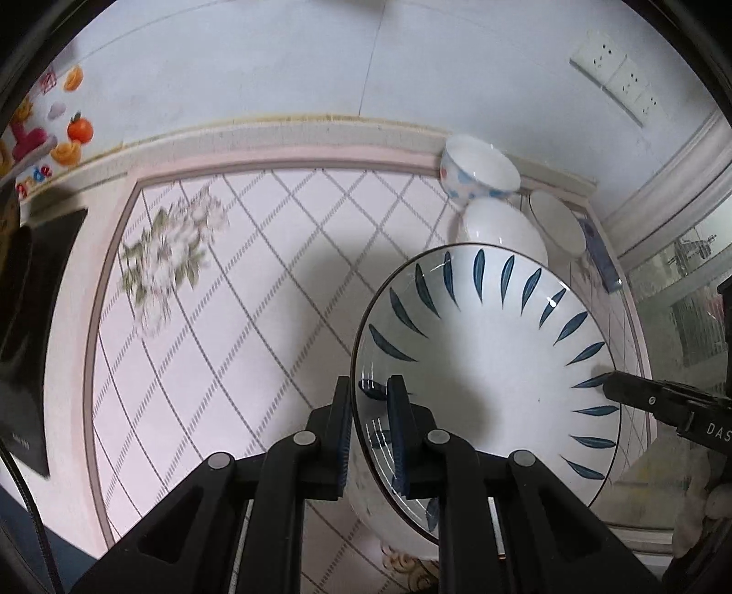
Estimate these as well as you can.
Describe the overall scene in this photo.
A dark gripper is at a plate with a leaf pattern, above a table with a white, diamond-patterned covering decorated with flowers. A few light-coloured bowls or cups sit near the far corner of the table. Behind them is a pale wall with white sockets or switches, and there is a window or glass door on the right.
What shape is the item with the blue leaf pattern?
It is round.
what depth is pixel (x=256, y=426) at
I need it in inches.
8.3in
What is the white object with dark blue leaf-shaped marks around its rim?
A plate
